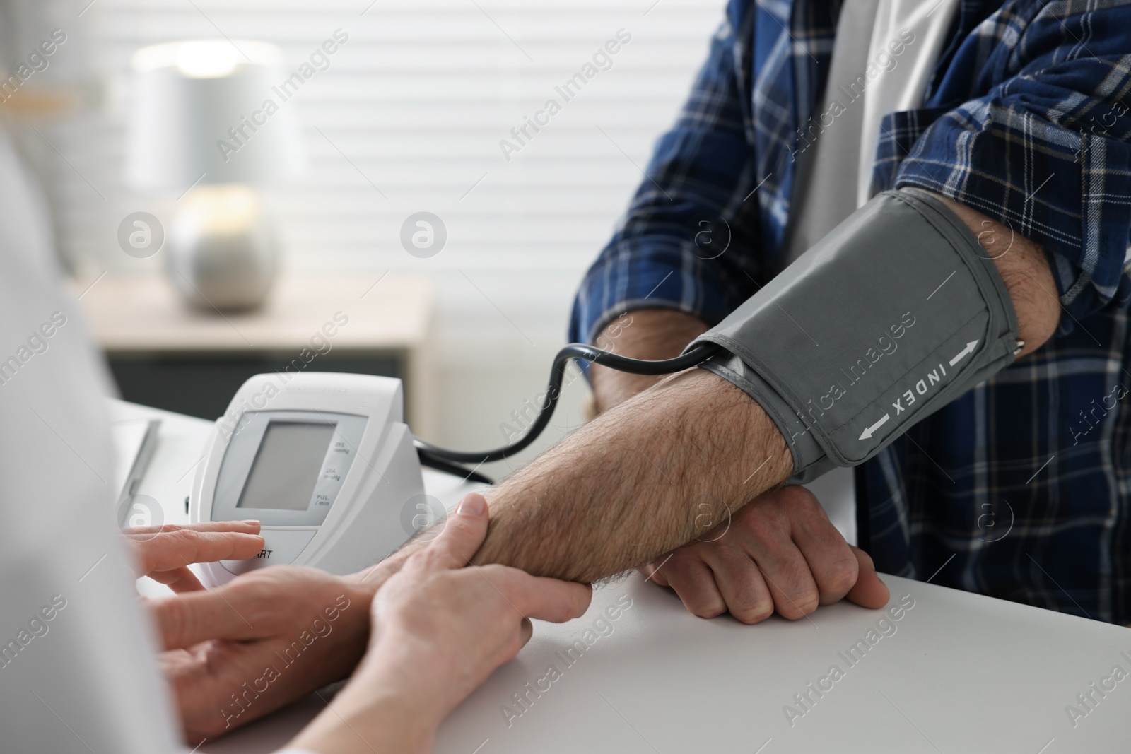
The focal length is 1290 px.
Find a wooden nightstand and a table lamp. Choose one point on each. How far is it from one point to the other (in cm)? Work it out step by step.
Wooden nightstand: pixel (265, 337), depth ≈ 168.6 cm
Table lamp: pixel (214, 160), depth ≈ 162.2 cm
Offset in the image plane ≈ 22.7 cm
Depth offset = 168.6 - 162.2 = 6.4 cm
Distance = √(offset in the image plane² + depth offset²) = √(22.7² + 6.4²) = 23.6 cm
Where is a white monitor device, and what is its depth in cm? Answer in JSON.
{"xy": [314, 471], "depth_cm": 71.0}
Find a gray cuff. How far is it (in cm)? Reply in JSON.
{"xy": [870, 331], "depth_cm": 70.6}
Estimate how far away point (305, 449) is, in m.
0.72
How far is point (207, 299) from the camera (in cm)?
172.0
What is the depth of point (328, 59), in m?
1.81
